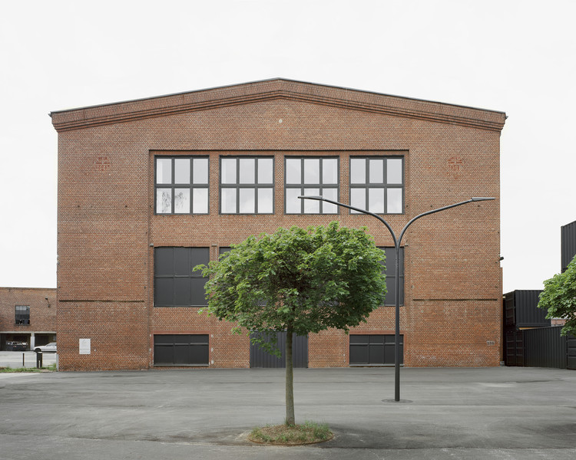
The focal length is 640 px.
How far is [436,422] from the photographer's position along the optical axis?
1366 centimetres

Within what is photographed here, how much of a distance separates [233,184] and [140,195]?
4629mm

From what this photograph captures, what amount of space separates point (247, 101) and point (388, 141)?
7381mm

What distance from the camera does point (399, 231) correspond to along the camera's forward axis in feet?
104

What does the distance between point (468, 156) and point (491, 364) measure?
1047cm

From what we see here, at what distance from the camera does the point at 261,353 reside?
31578 millimetres

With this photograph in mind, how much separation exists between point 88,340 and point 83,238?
4.97 m

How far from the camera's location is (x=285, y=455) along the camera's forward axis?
10344mm

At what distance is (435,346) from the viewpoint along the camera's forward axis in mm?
31250

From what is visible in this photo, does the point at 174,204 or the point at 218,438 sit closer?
the point at 218,438

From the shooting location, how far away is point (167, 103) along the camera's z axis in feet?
105

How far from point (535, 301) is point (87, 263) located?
24.5 meters

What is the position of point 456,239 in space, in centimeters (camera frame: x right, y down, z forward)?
(837, 48, 3164)

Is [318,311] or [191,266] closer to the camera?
[318,311]

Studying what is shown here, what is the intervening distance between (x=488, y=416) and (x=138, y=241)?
20904 millimetres

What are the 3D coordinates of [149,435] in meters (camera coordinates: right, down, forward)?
(-2.67, 3.98, 12.30)

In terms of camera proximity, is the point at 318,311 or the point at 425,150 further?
the point at 425,150

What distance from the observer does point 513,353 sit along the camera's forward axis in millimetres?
36656

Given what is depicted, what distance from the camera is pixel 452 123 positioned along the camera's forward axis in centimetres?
3222

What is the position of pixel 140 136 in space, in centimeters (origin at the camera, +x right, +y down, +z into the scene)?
(-741, -471, 3195)

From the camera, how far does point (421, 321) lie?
31328 millimetres
